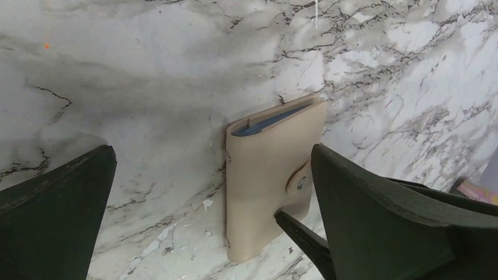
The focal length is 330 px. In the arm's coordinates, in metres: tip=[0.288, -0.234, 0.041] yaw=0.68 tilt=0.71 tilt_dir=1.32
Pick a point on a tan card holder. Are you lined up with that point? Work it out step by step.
Tan card holder: pixel (273, 138)
Where the gripper would land if lowered vertically: (181, 125)
Error right in the picture: about 0.050 m
Error up in the picture: about -0.017 m
Picture right, in the arm's axes = (cos(yaw), sin(yaw)) = (cos(0.68), sin(0.68)) = (0.778, 0.629)
Picture up, in the arm's axes = (-sin(yaw), cos(yaw)) = (-0.629, 0.778)
Move = error right * picture right + error up * picture up = 0.050 * (0.778, 0.629) + (-0.017) * (-0.629, 0.778) = (0.050, 0.018) m
Target = tip + move = (0.288, -0.234) + (0.050, 0.018) = (0.338, -0.216) m
Distance to move = sqrt(0.050^2 + 0.018^2) = 0.053 m
Lined up (within 0.02 m)? 0.053 >= 0.02, so no
